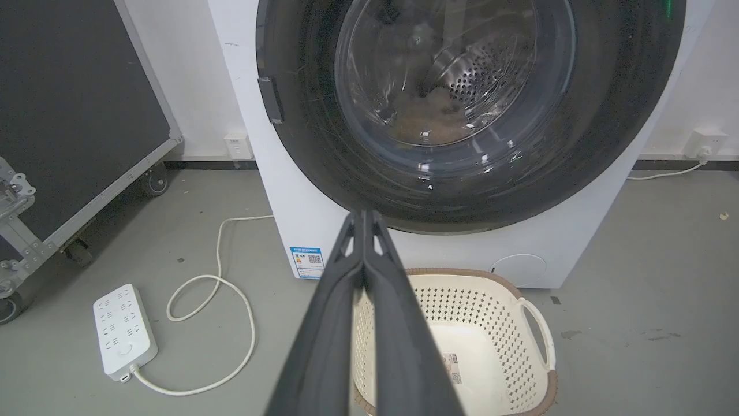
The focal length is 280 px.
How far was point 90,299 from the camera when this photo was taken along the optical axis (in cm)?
71.2

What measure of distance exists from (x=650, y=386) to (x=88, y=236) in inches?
60.88

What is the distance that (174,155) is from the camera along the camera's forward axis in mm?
1177

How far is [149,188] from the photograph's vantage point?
104.3cm

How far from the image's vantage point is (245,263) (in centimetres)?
77.5

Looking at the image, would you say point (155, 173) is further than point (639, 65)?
Yes

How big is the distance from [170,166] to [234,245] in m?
0.664

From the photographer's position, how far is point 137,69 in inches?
35.15

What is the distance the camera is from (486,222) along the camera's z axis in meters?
0.458

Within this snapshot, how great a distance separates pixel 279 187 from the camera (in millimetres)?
515

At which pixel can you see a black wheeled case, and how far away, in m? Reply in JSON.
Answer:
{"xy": [69, 116], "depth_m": 0.690}

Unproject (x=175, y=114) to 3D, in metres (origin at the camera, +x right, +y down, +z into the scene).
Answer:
(-0.736, -0.335, 1.060)

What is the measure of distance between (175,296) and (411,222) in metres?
0.640

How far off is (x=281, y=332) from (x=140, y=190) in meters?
0.913

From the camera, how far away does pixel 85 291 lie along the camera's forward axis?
73.5 centimetres

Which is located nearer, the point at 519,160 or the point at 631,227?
the point at 519,160

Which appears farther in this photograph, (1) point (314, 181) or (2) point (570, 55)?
(1) point (314, 181)

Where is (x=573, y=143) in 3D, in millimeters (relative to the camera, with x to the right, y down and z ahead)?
(274, -78, 370)
